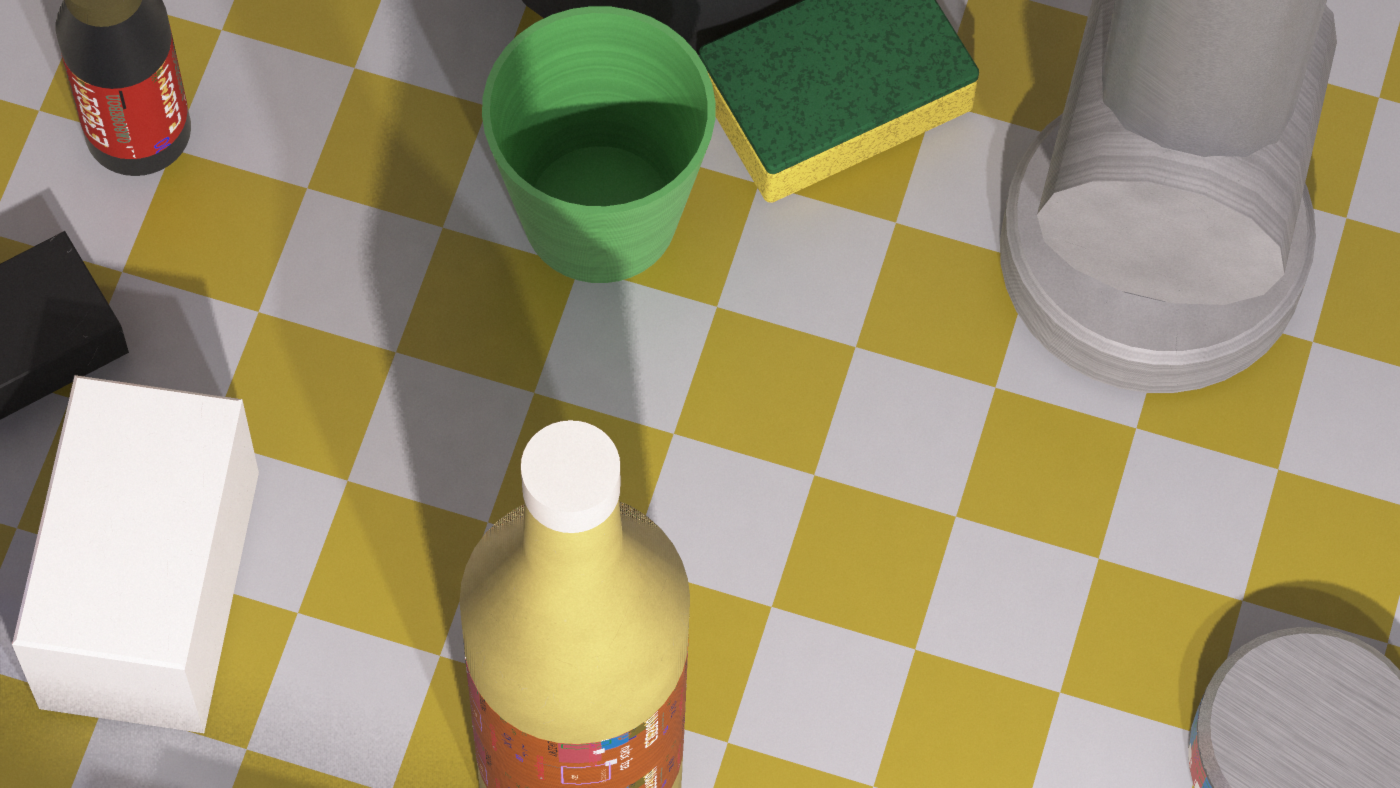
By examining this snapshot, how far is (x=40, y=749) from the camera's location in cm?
145.0

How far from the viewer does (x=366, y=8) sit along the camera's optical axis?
1578mm

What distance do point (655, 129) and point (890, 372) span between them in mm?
133

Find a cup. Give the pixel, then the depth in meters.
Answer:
(599, 137), 1.545 meters

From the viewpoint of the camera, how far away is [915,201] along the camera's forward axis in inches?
60.93

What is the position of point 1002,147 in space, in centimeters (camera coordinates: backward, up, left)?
(-155.8, 9.9, -12.1)

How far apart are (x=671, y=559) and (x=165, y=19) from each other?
1.118ft

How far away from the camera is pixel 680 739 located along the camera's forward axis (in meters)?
1.376

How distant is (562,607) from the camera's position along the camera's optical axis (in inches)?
48.49

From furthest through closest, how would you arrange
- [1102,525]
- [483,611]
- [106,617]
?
[1102,525]
[106,617]
[483,611]

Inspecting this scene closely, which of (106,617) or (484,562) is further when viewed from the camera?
(106,617)

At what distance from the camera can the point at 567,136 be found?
1539 millimetres

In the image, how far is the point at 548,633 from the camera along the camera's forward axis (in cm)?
124.1

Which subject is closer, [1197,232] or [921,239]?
[1197,232]

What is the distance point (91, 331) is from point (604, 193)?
0.210 metres

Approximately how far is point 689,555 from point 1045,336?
0.164 m

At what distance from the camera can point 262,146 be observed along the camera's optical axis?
1.552 meters

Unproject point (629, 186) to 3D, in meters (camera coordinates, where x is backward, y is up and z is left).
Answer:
(-1.543, 0.082, 0.028)

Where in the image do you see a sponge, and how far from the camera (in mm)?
(835, 85), 1532 mm
